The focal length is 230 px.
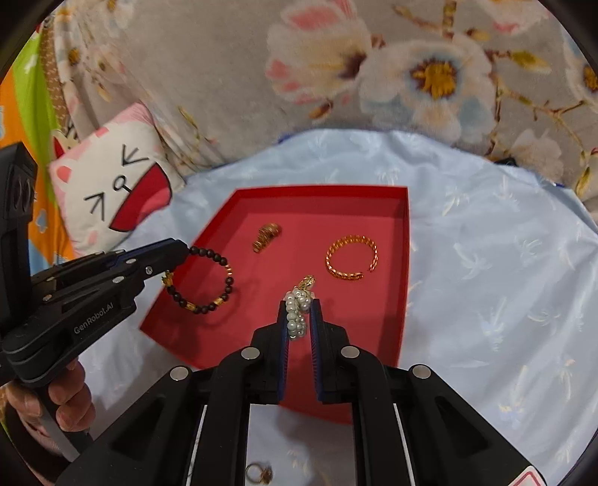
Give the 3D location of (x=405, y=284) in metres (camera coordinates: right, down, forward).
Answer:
(0.082, 0.026, 0.167)

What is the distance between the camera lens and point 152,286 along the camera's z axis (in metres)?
0.305

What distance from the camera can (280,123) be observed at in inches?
14.99

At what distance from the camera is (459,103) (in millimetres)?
224

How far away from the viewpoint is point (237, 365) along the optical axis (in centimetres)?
7.0

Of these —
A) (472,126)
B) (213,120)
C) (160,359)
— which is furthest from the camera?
(213,120)

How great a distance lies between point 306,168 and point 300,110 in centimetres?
10.6

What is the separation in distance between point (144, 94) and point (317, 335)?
2.136 ft

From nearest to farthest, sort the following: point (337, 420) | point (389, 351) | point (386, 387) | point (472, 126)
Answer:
point (386, 387)
point (337, 420)
point (389, 351)
point (472, 126)

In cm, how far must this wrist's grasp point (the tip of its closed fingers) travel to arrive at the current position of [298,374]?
8.8

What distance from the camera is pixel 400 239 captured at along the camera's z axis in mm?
250

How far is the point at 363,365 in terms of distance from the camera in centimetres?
7.0

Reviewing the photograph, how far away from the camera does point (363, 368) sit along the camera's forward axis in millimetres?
68

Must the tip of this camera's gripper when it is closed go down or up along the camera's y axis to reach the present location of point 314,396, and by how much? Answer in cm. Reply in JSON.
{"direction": "down", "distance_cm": 8.4}

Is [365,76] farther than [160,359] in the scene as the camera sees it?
Yes

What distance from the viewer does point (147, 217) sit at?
447 mm

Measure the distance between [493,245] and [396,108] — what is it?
0.240 m

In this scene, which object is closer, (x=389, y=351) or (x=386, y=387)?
(x=386, y=387)

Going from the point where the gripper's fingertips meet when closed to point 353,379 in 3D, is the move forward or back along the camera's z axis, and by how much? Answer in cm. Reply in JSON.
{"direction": "back", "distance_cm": 6.0}

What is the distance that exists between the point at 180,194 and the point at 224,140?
0.516 feet

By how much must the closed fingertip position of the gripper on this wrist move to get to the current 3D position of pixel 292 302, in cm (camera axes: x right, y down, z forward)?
(-0.6, -0.7, 0.1)

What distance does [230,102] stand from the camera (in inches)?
14.08

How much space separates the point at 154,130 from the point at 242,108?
12.08 inches

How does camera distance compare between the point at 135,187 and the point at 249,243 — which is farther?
the point at 135,187

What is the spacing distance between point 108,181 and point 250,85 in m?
0.382

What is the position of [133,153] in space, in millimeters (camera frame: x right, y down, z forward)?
(-395, -233, 407)

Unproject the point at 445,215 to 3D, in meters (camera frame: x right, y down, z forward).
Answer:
(0.176, -0.044, 0.238)
